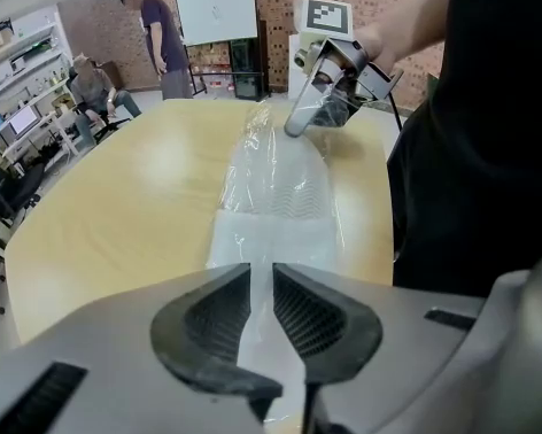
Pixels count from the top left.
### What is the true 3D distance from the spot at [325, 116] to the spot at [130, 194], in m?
0.315

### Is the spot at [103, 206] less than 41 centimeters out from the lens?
yes

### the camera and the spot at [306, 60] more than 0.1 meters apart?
yes

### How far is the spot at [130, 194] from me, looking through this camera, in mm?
208

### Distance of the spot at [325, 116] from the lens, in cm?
22.7

